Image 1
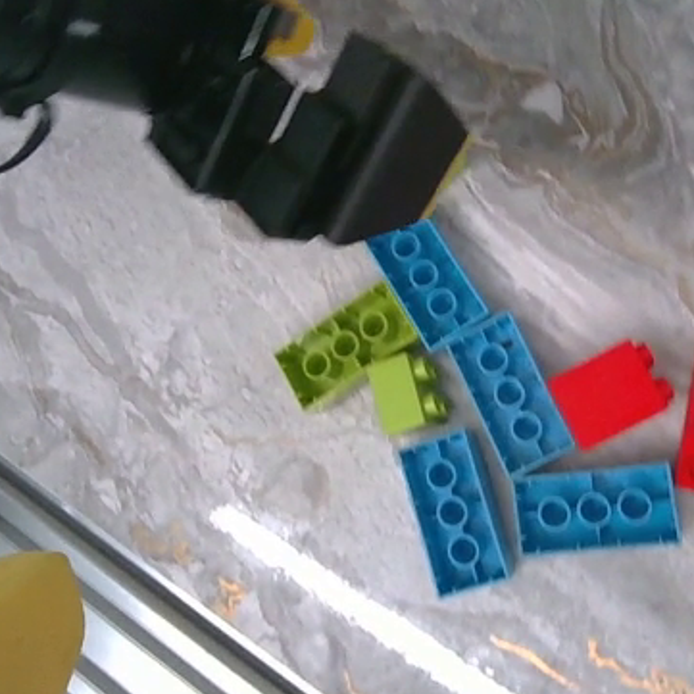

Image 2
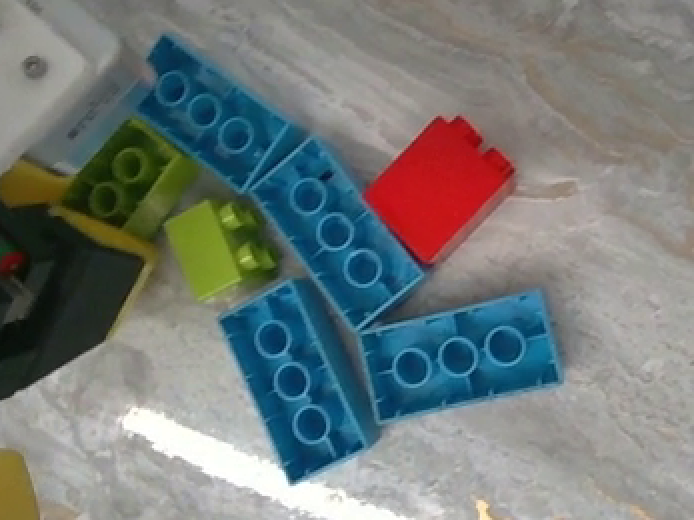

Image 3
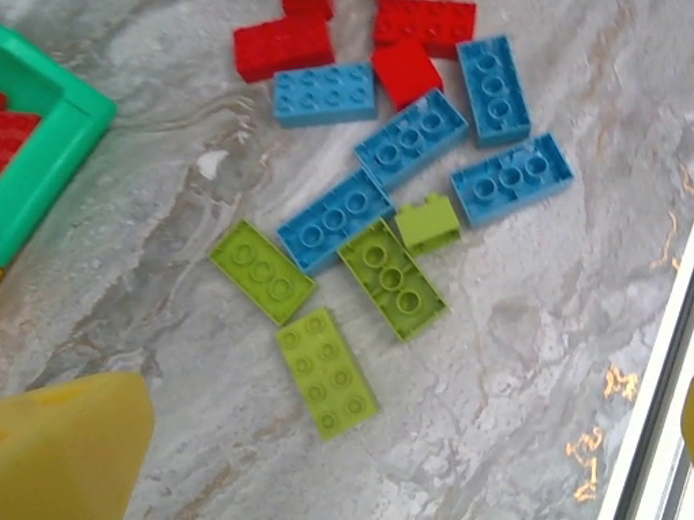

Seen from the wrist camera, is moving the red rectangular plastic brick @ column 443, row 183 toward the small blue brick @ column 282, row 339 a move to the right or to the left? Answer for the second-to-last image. left
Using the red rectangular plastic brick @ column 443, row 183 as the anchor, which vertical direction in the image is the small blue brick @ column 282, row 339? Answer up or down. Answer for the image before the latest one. down
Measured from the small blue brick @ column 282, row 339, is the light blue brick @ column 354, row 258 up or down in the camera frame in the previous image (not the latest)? up
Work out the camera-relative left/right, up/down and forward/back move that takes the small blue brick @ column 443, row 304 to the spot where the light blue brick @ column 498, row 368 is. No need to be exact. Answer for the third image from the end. right 2 centimeters, down 3 centimeters, back 1 centimeter
